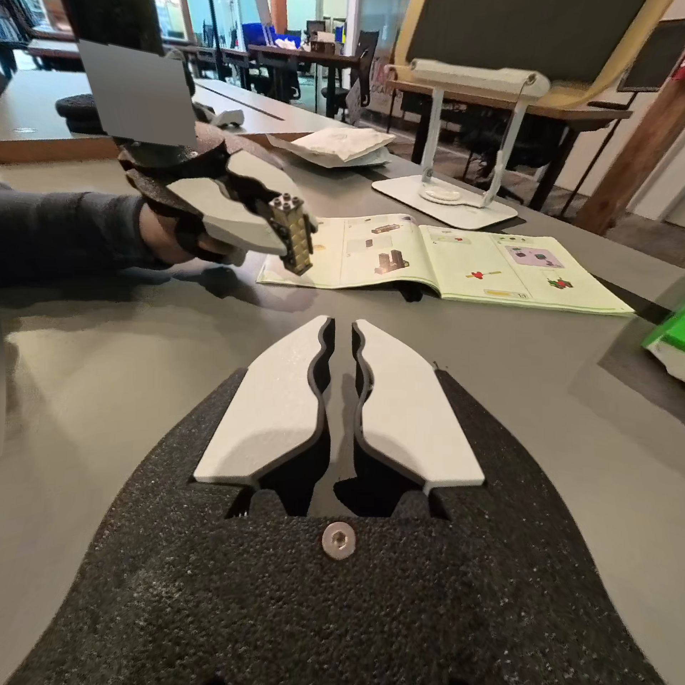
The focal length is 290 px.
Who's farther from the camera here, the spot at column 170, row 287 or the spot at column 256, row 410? the spot at column 170, row 287
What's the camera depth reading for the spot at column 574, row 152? 298cm
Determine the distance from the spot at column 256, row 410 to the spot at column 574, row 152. 428cm
